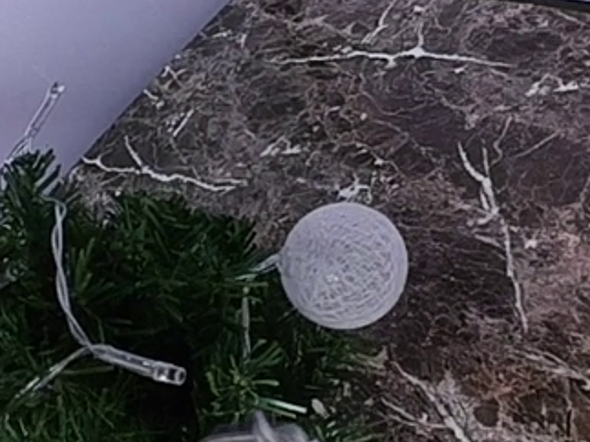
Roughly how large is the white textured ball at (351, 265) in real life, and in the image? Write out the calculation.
Physical span ≈ 4.9 cm
Opposite edges: (278, 265), (406, 265)
Span in pixels = 406 - 278 = 128 px
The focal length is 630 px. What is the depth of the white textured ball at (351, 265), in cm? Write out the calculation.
Depth = focal length × physical span / span in pixels = 630 × 4.9 / 128 = 24.1 cm
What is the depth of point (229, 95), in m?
0.694
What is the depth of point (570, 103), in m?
0.435
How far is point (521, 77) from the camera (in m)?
0.481
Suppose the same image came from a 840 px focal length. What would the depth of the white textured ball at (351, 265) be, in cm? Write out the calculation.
Depth = focal length × physical span / span in pixels = 840 × 4.9 / 128 = 32.2 cm
